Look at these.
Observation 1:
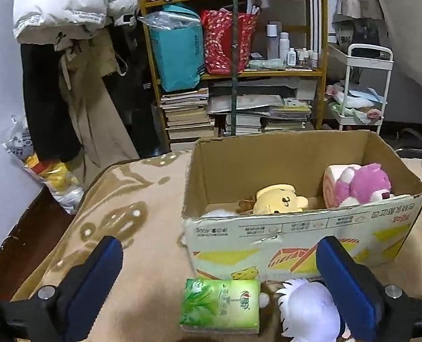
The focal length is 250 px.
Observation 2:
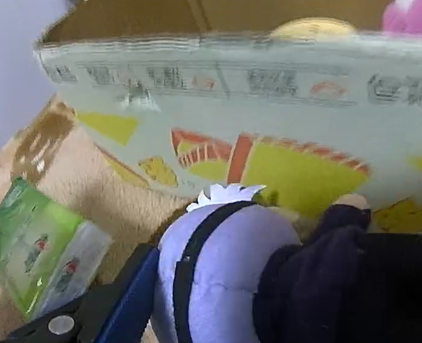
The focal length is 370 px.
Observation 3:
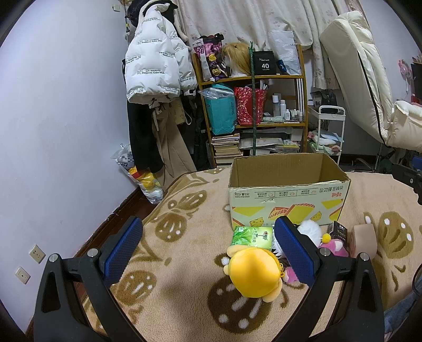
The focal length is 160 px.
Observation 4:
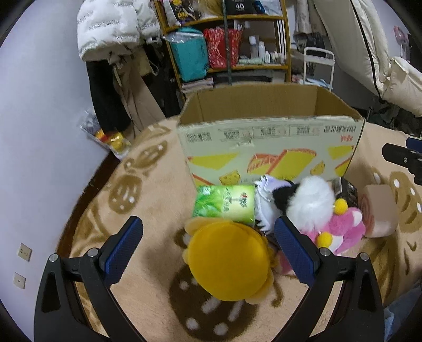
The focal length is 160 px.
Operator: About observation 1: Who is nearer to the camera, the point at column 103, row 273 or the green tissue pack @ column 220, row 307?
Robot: The point at column 103, row 273
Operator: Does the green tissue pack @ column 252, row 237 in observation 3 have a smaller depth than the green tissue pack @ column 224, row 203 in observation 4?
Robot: No
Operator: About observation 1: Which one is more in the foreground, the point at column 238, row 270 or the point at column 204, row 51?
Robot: The point at column 238, row 270
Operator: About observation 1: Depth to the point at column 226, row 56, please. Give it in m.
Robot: ~0.879 m
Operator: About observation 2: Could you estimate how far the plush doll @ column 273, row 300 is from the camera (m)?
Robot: ~0.092 m
